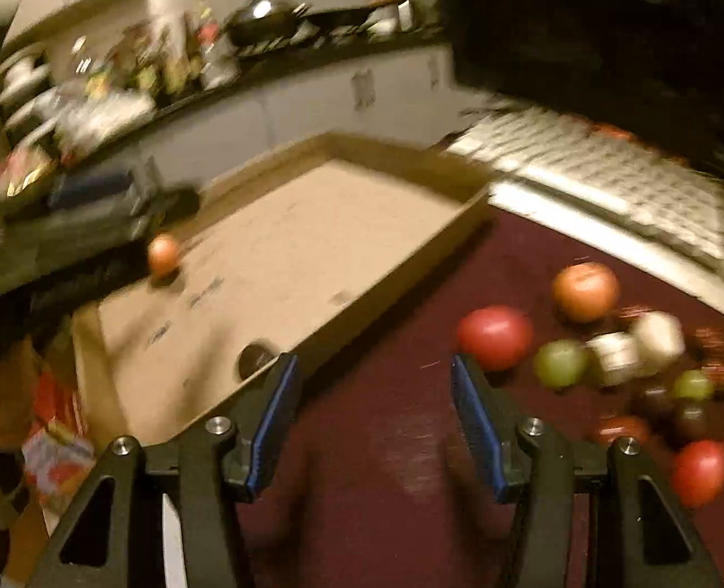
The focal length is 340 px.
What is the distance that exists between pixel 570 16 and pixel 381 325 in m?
0.34

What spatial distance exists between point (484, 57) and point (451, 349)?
1.121ft

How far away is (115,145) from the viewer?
588 millimetres

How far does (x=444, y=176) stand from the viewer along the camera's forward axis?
0.812 ft

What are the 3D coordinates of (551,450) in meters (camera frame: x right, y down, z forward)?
(0.044, 0.037, 0.065)

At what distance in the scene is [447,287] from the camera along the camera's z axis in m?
0.20

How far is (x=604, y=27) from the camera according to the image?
0.598 feet

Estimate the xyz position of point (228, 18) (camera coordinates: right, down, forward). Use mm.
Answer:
(-449, -886, 774)

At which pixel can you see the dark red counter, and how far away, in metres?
[389, 492], 0.124 metres

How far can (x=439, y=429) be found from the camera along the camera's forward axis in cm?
14.1

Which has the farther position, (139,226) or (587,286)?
(587,286)

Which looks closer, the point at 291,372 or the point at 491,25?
the point at 291,372

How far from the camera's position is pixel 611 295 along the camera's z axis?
0.485 ft

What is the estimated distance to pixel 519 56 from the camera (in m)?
0.27

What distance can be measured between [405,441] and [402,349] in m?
0.05

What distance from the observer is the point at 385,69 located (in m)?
1.00

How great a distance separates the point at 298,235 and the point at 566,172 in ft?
0.73

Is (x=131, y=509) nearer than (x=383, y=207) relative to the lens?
Yes
